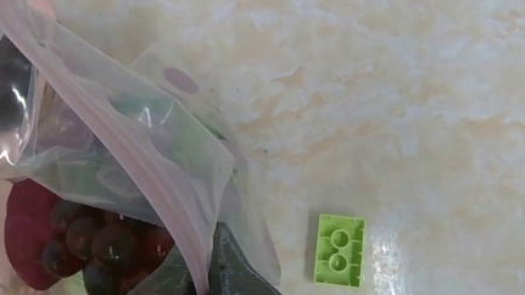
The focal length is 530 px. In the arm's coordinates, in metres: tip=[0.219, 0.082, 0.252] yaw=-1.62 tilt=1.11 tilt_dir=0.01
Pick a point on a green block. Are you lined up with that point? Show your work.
Green block: at (339, 249)
Where the gripper would land if lowered vertically: (208, 231)
Offset right in the picture ≈ 0.062 m
Offset up in the picture ≈ 0.010 m (as if seen from straight overhead; perspective puts the point's pixel below the landing spot)
Picture right, in the arm's axes = (cos(yaw), sin(yaw)) = (cos(-1.62), sin(-1.62)) = (-0.049, -0.999)
Picture up, in the arm's axes = (-sin(yaw), cos(yaw)) = (0.999, -0.049)
Move = offset right * picture right + offset up * picture up = 0.062 * (-0.049, -0.999) + 0.010 * (0.999, -0.049) = (0.007, -0.062) m
Goal = tip + move = (0.219, 0.082) + (0.007, -0.062) = (0.226, 0.020) m
Length of the move = sqrt(0.007^2 + (-0.062)^2) = 0.062 m
Lined up (within 0.02 m)? 0.062 >= 0.02, so no
